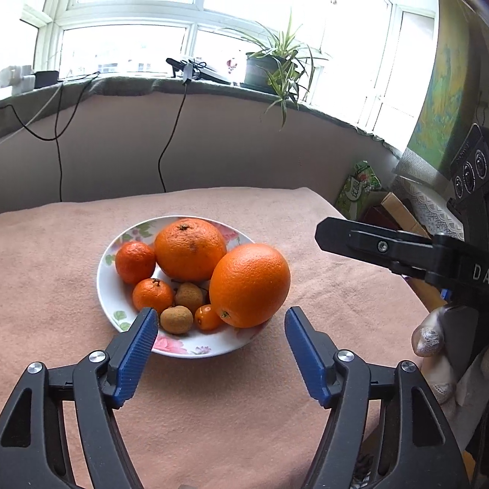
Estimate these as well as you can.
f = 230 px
<question>If we want the large orange at (249, 284) and the tiny orange-coloured fruit at (151, 292) less likely to touch, which way should the large orange at (249, 284) be nudged sideways in the picture, left or right?</question>
<answer>Right.</answer>
<question>Which is horizontally closer to the left edge of the image, the tiny orange-coloured fruit at (151, 292) or the large orange at (249, 284)?</question>
<answer>The tiny orange-coloured fruit.</answer>
